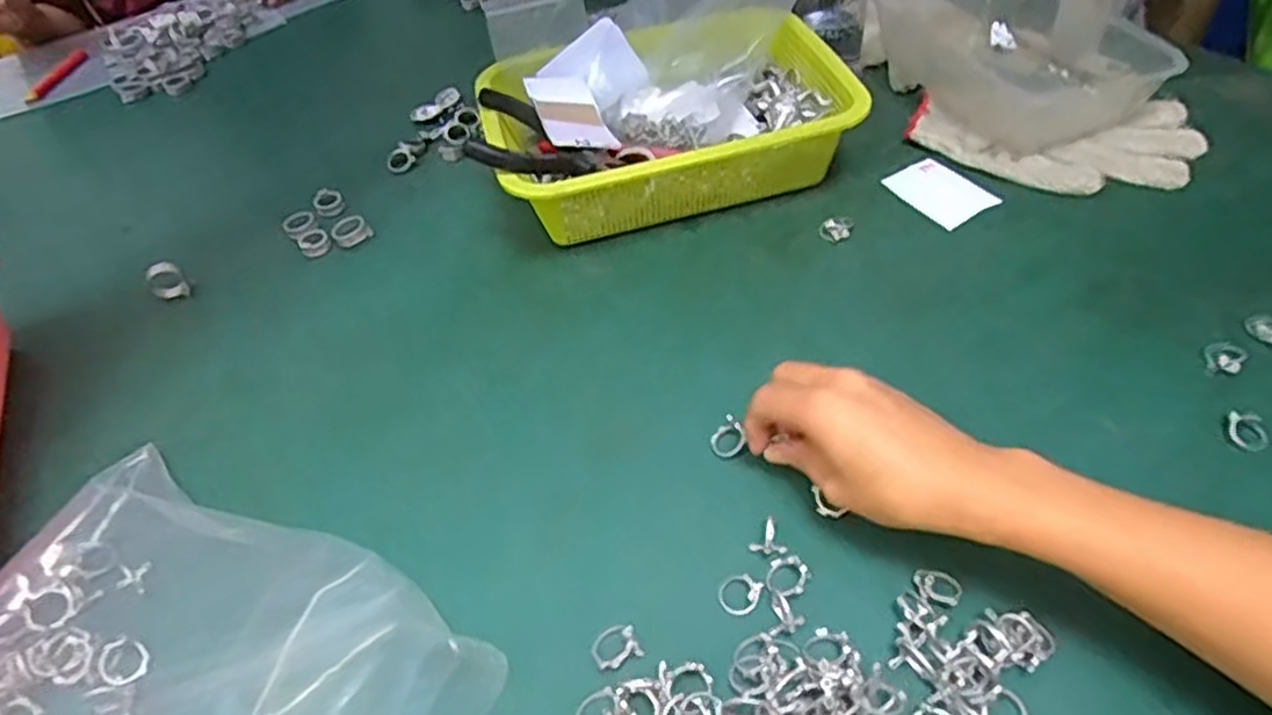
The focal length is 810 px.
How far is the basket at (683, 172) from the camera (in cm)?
62.2
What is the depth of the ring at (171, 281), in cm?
59.9
